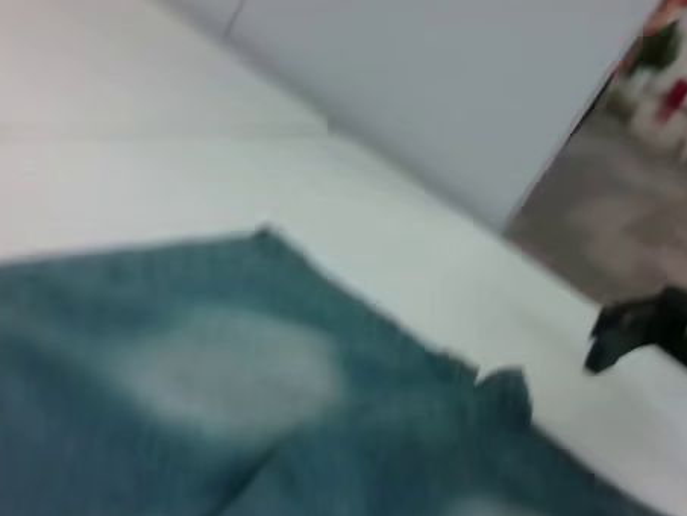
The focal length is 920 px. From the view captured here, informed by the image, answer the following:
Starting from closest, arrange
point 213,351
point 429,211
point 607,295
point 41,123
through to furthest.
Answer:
point 213,351
point 41,123
point 429,211
point 607,295

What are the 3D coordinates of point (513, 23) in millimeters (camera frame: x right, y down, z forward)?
(166, -230, 925)

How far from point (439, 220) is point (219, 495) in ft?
1.838

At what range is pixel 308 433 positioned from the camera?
41.5 centimetres

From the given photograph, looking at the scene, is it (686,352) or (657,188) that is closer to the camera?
(686,352)

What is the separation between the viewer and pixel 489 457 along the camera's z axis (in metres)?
0.521

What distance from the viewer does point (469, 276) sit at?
31.56 inches

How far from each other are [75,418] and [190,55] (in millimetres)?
672

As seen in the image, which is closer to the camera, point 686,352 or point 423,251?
point 686,352

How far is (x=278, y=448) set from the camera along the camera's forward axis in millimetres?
431

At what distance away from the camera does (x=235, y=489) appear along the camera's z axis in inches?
15.06

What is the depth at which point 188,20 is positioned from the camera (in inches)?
43.35

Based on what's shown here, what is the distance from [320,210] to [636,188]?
4.959 metres

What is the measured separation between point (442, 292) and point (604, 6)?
1.125 feet

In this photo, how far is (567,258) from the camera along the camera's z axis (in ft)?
12.256

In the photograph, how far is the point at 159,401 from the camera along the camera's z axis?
16.40 inches

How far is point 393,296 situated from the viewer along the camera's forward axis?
2.233 ft

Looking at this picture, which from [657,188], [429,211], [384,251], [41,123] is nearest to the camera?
[41,123]

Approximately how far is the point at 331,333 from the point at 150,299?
0.124m

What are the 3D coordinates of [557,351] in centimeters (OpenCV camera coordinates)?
(17.1, 7.5, 74.6)

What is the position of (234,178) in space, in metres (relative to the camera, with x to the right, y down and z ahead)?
(-0.087, -0.063, 0.734)

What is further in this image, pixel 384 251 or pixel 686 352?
pixel 384 251

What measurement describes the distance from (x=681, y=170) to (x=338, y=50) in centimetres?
572.7
